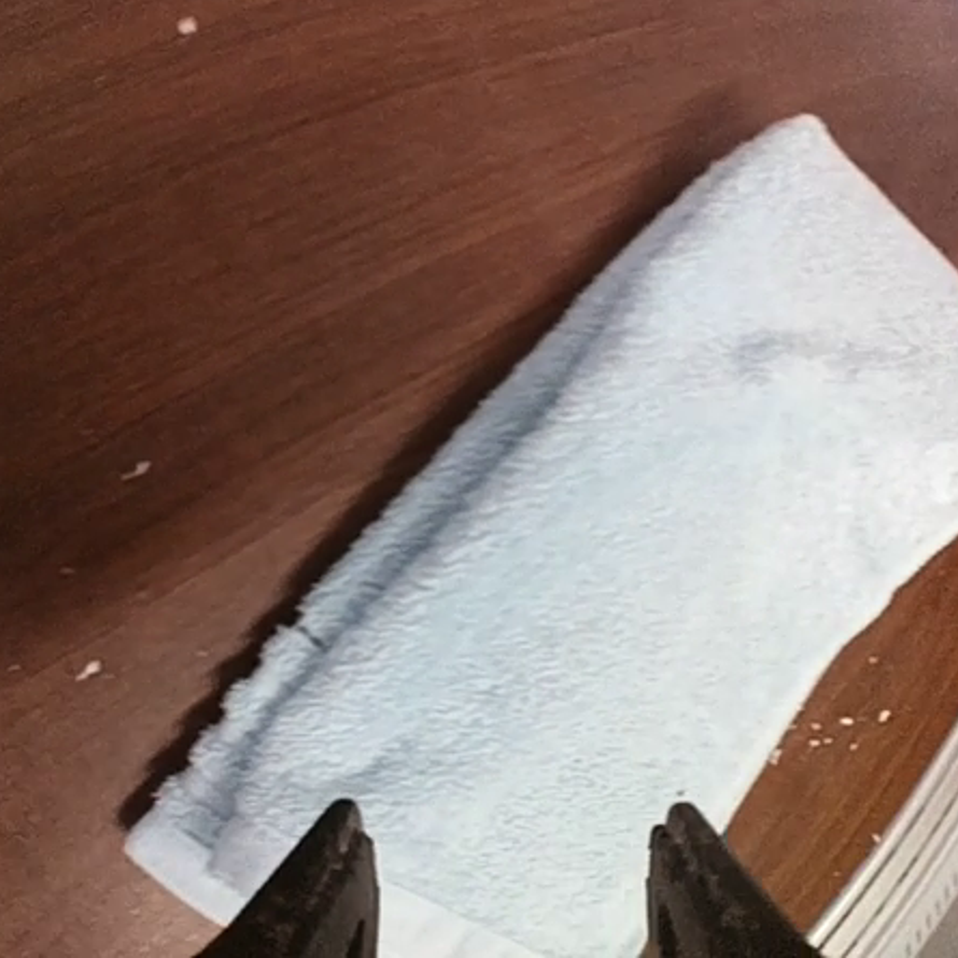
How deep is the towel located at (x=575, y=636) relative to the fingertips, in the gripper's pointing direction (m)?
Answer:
Ignoring sideways offset, the towel located at (x=575, y=636) is ahead of the fingertips along the tool axis by 0.090m.
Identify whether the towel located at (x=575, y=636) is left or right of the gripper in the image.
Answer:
The lateral correction needed for the towel located at (x=575, y=636) is to the right.
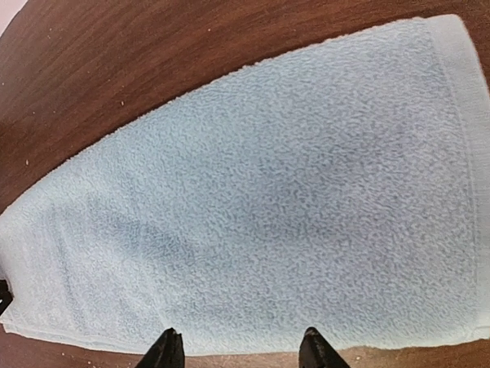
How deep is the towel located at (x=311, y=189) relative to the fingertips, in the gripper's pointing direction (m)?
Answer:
Ignoring sideways offset, the towel located at (x=311, y=189) is ahead of the fingertips along the tool axis by 0.055m.
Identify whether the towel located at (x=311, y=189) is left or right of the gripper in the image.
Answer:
The lateral correction needed for the towel located at (x=311, y=189) is to the right.
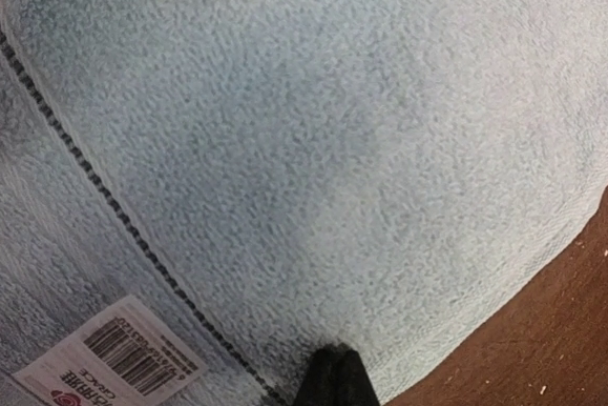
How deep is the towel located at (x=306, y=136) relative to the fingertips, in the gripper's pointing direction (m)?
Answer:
Ignoring sideways offset, the towel located at (x=306, y=136) is ahead of the fingertips along the tool axis by 0.020m.
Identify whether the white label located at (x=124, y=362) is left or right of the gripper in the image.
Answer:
The lateral correction needed for the white label located at (x=124, y=362) is to the left.
